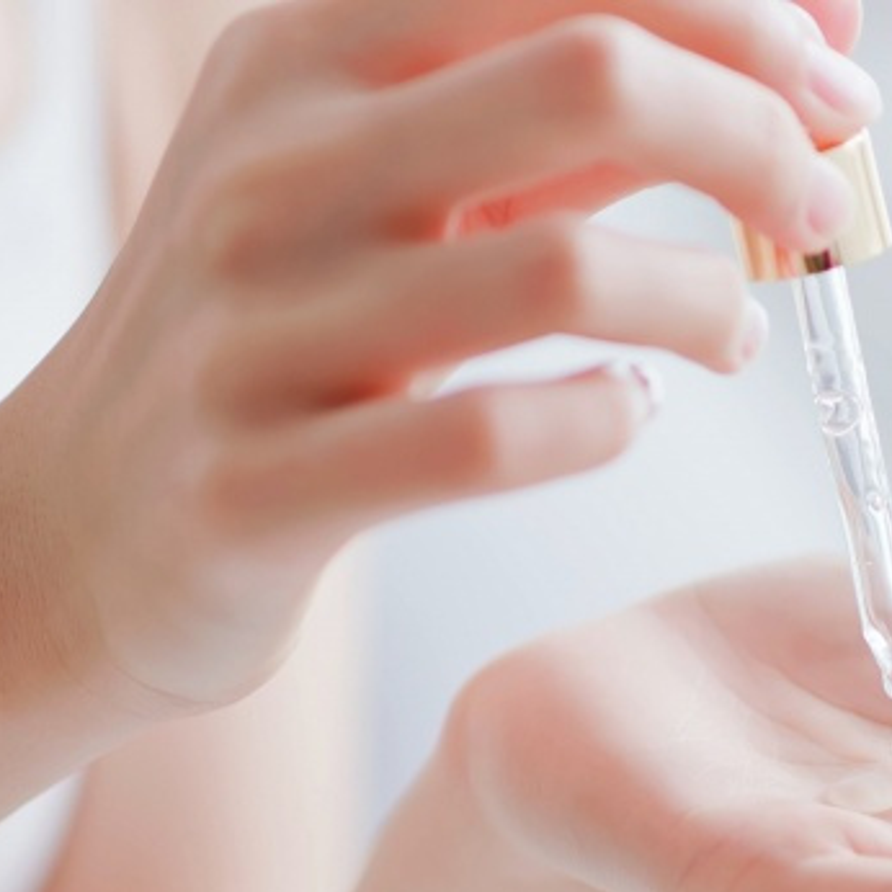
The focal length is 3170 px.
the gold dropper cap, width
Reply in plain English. Looks like 1.8 centimeters.
